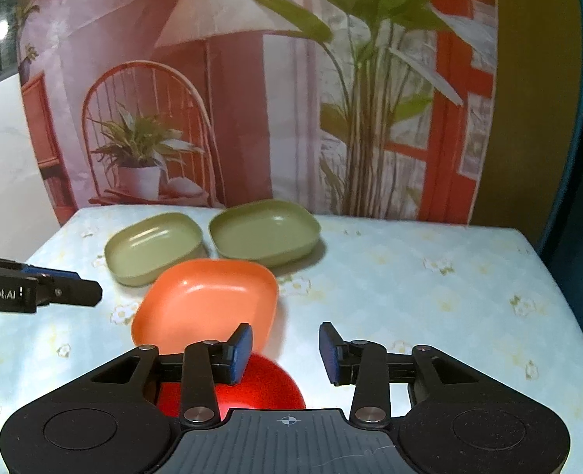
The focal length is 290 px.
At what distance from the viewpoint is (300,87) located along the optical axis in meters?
0.45

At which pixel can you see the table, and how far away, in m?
(436, 300), 0.308 m

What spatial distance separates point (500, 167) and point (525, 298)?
25.4 centimetres

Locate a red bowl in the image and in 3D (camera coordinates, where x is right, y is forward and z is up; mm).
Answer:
(256, 386), at (-26, 198, -112)

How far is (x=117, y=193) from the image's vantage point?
669 mm

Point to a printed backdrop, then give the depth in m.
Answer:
(241,105), 0.485 m

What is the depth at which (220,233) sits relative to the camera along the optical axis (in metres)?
0.42

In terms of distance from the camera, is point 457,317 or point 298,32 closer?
point 457,317

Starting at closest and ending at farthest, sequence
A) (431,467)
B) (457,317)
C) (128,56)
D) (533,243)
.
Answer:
(431,467) → (457,317) → (128,56) → (533,243)

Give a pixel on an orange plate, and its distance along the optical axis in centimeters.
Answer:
(209, 300), 31.4 centimeters

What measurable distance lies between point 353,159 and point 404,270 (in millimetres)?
225

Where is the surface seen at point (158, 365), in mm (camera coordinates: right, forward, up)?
(-43, 81, -41)

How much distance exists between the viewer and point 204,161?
1.870 ft

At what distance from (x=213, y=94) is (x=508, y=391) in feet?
1.84

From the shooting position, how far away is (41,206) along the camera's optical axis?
82.6 cm

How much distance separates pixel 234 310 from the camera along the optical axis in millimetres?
303

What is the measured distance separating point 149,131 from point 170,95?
101 mm

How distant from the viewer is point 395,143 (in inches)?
17.78

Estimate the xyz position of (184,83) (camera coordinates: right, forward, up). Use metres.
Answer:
(-0.201, 0.477, 0.297)

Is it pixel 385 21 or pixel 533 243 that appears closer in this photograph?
pixel 385 21

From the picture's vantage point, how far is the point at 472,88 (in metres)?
0.36
